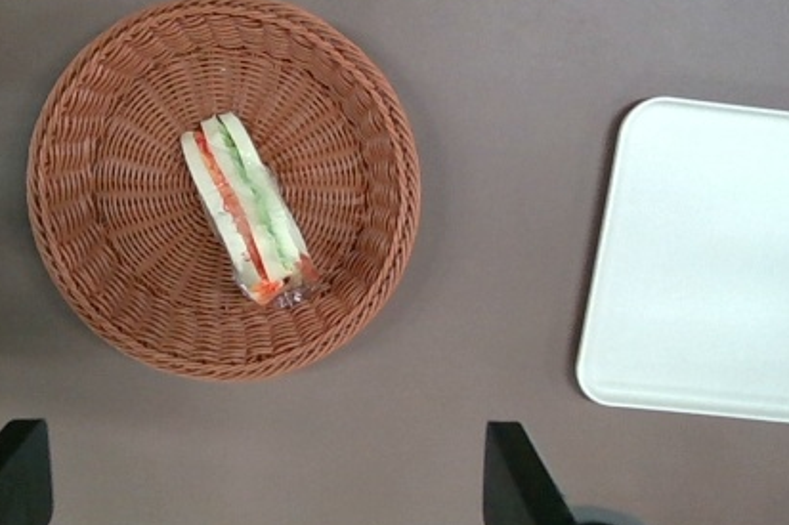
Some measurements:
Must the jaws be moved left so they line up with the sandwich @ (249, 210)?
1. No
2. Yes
2.
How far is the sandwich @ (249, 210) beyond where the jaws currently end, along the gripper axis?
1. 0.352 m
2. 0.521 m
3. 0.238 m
1.
